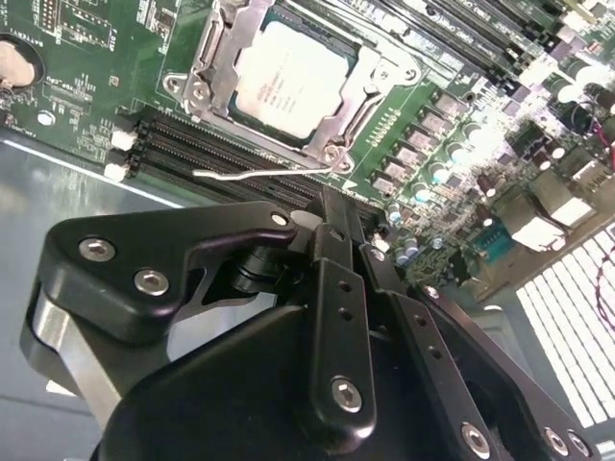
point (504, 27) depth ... 6.2 in
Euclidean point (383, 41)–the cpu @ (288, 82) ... 1.8 in
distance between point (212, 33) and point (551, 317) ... 8.4 in
